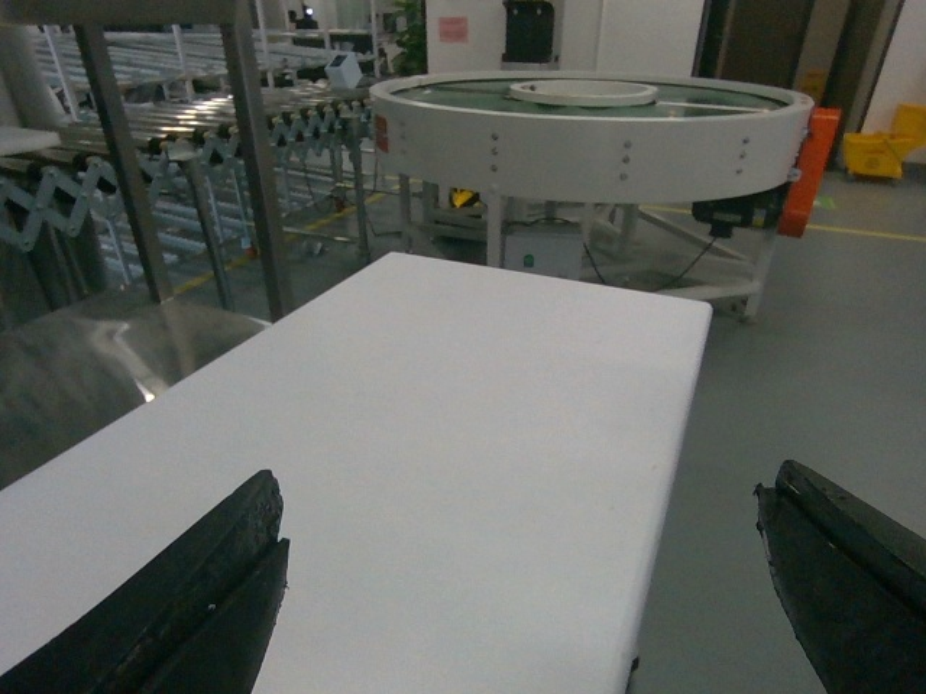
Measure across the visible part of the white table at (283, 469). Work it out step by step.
Real size: about 52.0 cm
Opposite edges: (66, 452), (667, 500)
Size in pixels = sqrt((667 - 66)^2 + (500 - 452)^2) = 603 px
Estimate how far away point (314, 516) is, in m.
0.456
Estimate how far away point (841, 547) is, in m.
0.083
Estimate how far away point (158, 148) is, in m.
1.595
